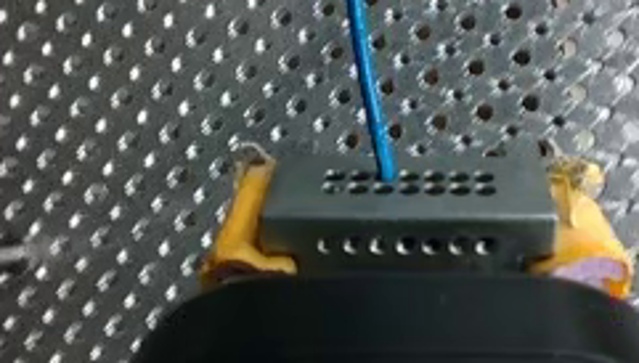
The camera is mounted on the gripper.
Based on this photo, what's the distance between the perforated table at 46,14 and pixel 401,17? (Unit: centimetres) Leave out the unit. 16.7
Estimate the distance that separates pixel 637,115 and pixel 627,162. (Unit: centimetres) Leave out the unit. 2.0
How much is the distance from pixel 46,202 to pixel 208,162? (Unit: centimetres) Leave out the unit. 7.9
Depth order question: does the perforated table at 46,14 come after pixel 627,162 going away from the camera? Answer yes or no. Yes.
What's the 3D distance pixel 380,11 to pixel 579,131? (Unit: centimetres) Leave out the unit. 10.0
